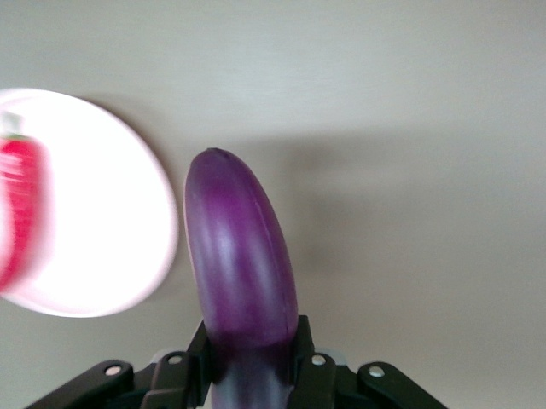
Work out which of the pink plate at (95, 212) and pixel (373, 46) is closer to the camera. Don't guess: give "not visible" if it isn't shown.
pixel (373, 46)
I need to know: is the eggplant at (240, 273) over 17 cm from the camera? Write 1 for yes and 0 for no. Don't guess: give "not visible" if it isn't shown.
0
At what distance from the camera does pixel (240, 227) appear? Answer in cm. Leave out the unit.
11.1
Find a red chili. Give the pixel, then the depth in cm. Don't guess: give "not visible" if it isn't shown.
(17, 212), 28.0 cm
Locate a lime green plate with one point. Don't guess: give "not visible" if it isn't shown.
not visible
